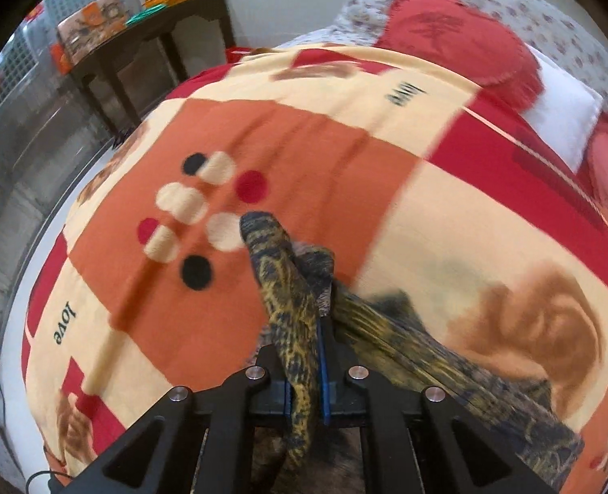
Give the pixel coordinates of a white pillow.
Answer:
(566, 103)

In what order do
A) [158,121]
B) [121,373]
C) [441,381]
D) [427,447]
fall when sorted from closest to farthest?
[427,447] < [441,381] < [121,373] < [158,121]

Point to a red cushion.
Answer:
[453, 42]

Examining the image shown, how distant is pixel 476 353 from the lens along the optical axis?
0.417 feet

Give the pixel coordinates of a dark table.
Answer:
(169,22)

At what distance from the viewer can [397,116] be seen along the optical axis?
0.628 feet

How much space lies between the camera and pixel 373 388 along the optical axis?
0.066 meters

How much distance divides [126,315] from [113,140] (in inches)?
80.10

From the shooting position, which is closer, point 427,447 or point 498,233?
point 427,447

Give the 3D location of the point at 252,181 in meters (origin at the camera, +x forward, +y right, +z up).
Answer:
(0.199, -0.043, 0.055)

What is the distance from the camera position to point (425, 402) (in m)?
0.058

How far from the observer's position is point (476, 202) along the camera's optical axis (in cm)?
14.7

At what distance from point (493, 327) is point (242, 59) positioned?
0.513 meters

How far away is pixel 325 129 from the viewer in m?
0.197

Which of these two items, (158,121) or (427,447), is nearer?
(427,447)

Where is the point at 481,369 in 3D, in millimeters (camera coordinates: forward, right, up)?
(115, 114, -77)

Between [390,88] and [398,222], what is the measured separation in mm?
157

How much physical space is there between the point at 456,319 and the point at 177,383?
0.687ft

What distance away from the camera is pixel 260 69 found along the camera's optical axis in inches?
11.58

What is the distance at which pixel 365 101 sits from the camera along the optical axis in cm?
20.2
